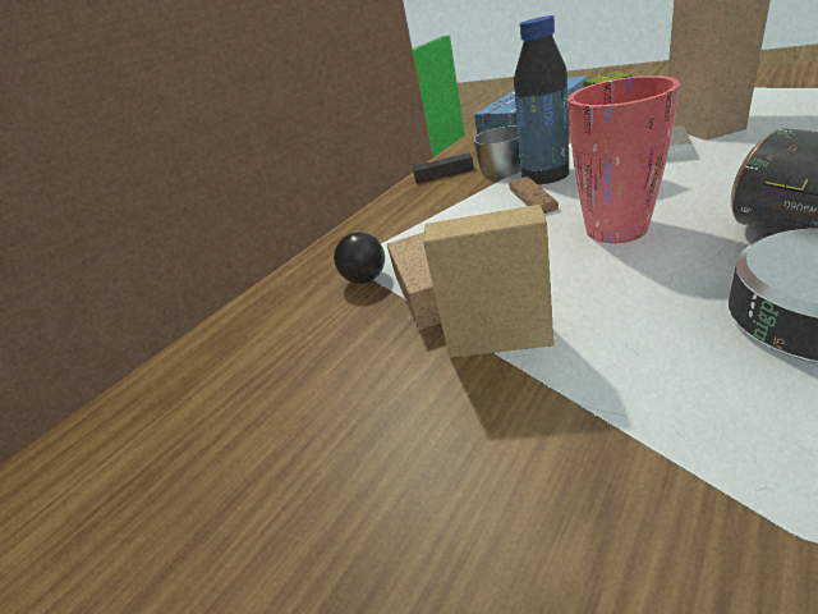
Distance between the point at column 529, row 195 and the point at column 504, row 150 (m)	0.08 meters
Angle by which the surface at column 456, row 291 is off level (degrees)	90 deg
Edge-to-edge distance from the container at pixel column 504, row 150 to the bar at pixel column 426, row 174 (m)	0.01 meters
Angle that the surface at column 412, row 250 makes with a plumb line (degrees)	90 deg
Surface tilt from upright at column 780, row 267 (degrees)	90 deg
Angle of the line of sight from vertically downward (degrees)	56 deg
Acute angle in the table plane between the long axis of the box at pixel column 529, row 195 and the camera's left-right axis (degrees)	81 deg
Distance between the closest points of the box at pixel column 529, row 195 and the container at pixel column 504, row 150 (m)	0.03 meters
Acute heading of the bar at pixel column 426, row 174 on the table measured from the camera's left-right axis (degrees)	4 deg
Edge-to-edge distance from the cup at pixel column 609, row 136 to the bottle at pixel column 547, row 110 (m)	0.09 meters
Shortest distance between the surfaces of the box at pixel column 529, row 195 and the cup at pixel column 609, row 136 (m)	0.04 meters
